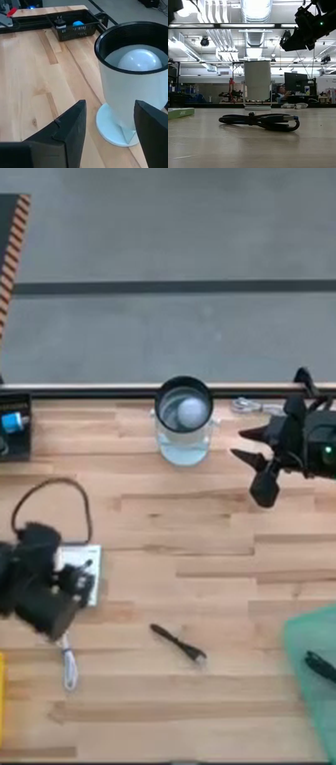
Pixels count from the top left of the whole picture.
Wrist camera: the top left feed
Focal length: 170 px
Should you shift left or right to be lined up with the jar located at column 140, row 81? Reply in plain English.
I'd say right.
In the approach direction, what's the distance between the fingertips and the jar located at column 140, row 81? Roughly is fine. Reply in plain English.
3 in or so.
